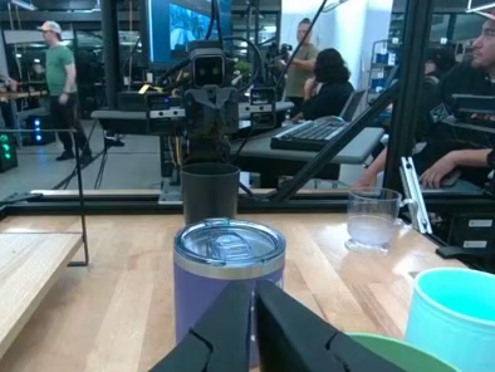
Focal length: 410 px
Input: If the next step is backing off from the cyan mug, which way, left or right in the camera image, should the gripper head?
Output: Left
Input: If someone who confuses left with right were asked to point at the object on the left here, which would they point at, the cyan mug or the dark tumbler?
Output: The cyan mug
